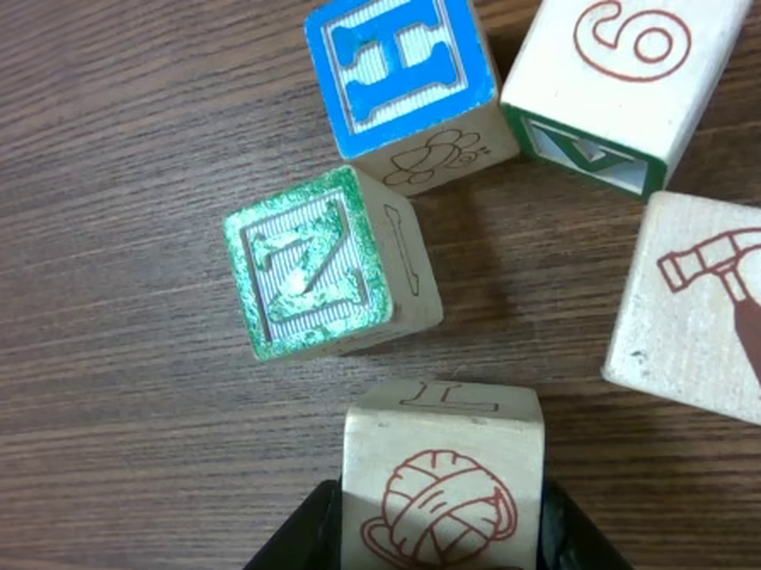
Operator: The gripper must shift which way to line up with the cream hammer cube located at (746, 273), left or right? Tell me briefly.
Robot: Right, judging by the image.
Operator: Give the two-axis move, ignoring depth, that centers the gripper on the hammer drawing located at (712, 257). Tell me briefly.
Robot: It needs 4.0 cm to the right and 4.4 cm up.
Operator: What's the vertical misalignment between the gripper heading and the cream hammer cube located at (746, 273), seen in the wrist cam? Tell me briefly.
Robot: It's 4.3 cm up.
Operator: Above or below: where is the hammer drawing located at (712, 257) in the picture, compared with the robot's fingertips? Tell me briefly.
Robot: In the picture, the hammer drawing located at (712, 257) is above the robot's fingertips.
